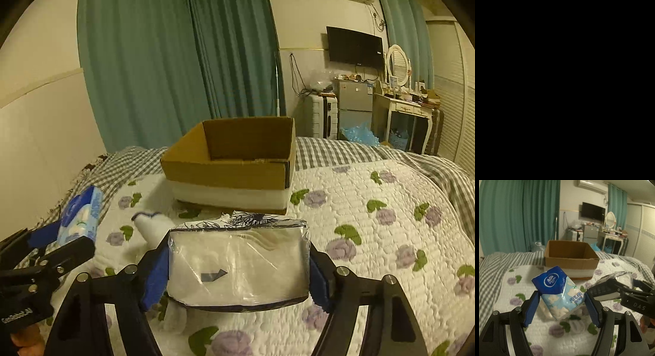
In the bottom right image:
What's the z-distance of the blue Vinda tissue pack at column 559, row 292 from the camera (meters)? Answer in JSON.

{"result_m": 0.103}

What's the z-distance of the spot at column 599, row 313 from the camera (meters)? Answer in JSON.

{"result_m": 0.066}

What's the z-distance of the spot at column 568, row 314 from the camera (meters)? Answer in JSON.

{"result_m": 0.096}

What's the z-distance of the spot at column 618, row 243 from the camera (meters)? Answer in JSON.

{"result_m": 2.162}

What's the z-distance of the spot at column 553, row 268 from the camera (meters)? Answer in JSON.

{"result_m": 0.130}

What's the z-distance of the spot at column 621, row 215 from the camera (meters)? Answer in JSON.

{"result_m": 1.874}

